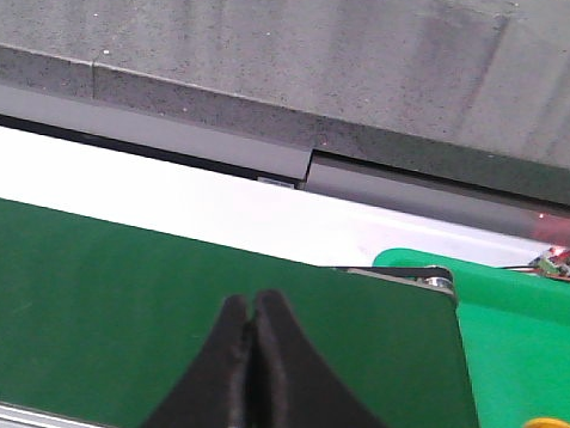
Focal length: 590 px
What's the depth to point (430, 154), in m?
Somewhere near 0.557 m.
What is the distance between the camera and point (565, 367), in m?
It's about 0.493 m away.
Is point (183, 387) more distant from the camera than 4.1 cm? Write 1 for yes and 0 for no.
1
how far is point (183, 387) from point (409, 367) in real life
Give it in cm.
My estimate is 31.2 cm.
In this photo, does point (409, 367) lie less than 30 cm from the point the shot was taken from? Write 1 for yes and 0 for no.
0
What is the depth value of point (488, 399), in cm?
Roughly 45.4 cm.
